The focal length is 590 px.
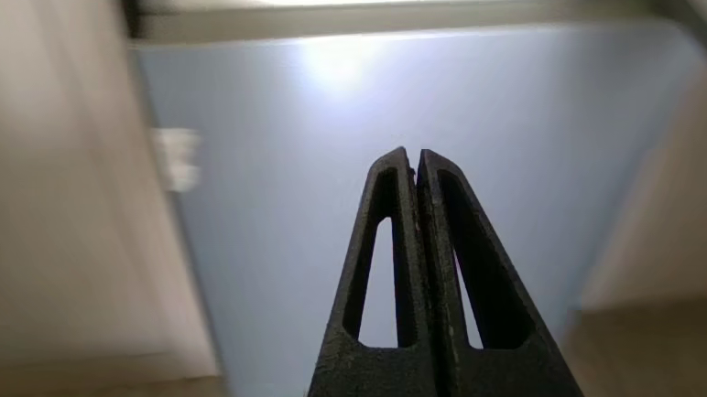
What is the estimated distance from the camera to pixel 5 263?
0.874 metres

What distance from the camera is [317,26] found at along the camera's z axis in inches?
23.61

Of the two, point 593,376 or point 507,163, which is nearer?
point 507,163

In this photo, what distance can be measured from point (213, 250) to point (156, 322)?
320 mm

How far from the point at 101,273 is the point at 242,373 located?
28.9 cm

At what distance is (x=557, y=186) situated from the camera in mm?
792

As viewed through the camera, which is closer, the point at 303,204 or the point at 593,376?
the point at 303,204

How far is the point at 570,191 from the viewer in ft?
2.632

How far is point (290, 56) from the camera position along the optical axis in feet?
1.948

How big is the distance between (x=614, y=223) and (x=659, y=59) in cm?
28.3

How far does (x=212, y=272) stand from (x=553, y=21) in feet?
1.748

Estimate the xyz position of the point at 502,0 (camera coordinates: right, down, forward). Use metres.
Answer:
(0.163, -0.219, 0.645)

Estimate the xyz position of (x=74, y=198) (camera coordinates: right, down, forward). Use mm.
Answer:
(-374, -2, 802)

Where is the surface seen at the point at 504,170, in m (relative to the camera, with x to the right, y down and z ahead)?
(0.192, -0.037, 0.756)

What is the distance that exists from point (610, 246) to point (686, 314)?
1.280ft

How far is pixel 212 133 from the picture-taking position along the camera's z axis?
0.650 metres

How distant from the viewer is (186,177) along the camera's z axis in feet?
2.267

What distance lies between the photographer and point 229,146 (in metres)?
0.665

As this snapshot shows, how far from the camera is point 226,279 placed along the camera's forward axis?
83.1 cm

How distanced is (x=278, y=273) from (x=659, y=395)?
81.9 cm

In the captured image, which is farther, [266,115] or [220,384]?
[220,384]
